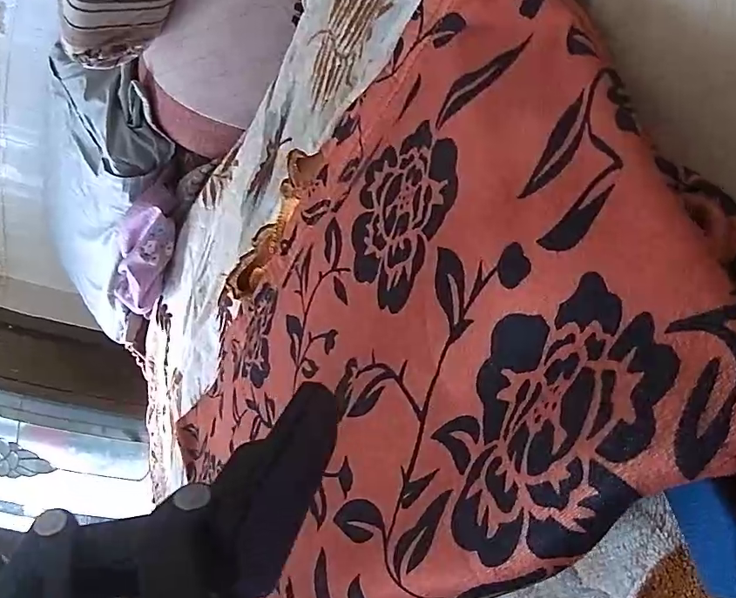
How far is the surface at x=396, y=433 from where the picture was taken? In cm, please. 17.3
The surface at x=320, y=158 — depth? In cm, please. 32.8
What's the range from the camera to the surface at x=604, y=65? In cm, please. 12.3
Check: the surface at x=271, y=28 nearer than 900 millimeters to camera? Yes
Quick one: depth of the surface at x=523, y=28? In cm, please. 15.5
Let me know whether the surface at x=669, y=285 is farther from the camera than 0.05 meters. Yes
